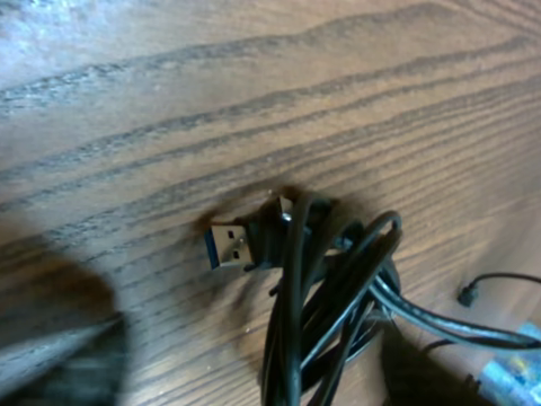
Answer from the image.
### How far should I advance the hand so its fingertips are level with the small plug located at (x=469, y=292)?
20 centimeters

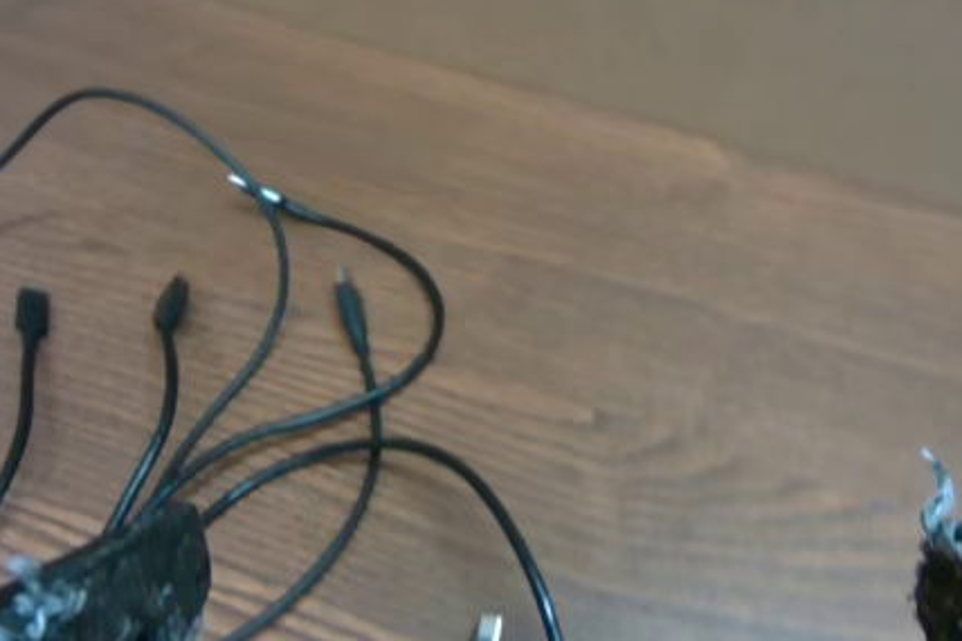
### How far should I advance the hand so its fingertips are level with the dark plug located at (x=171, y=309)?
23 centimeters

